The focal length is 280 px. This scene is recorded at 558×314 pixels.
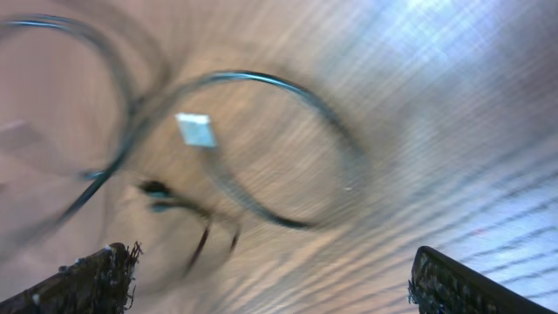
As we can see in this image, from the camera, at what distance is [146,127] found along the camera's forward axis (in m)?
0.287

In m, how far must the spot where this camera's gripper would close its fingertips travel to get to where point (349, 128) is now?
0.096

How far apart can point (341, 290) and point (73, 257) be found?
732 mm

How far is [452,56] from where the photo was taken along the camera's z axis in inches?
4.92

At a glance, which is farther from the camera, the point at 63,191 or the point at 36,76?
the point at 63,191

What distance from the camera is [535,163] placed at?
12.2cm

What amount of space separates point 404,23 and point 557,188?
0.323ft

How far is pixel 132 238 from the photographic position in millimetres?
416

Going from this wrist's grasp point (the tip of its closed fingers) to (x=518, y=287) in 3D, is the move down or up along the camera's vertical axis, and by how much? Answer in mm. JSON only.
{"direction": "down", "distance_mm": 33}

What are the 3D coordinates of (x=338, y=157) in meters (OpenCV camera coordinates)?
(0.039, 0.001, 0.176)

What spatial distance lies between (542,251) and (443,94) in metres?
0.088

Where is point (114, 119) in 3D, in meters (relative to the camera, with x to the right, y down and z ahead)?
(-0.182, -0.040, 0.317)

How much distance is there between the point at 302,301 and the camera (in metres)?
0.246

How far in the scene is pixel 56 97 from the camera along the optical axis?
1.269ft

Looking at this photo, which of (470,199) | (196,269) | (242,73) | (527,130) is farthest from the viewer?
(196,269)

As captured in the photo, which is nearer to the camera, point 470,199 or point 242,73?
point 470,199

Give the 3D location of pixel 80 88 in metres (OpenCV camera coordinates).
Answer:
(-0.236, -0.080, 0.337)

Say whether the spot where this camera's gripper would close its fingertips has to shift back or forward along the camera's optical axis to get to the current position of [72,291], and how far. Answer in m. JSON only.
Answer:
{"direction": "back", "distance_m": 0.029}

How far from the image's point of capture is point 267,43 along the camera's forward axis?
0.574 feet

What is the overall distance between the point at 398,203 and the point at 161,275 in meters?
0.366

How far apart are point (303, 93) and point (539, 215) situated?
13.0 centimetres

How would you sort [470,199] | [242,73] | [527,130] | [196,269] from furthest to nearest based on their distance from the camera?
1. [196,269]
2. [242,73]
3. [470,199]
4. [527,130]

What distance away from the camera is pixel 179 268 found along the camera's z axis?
1.187 ft

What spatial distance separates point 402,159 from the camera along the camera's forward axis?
6.06 inches

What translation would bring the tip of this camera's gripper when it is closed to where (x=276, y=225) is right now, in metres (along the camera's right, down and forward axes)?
(0.000, 0.022, 0.135)

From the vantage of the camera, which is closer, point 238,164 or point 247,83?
point 247,83

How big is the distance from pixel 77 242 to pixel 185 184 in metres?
0.500
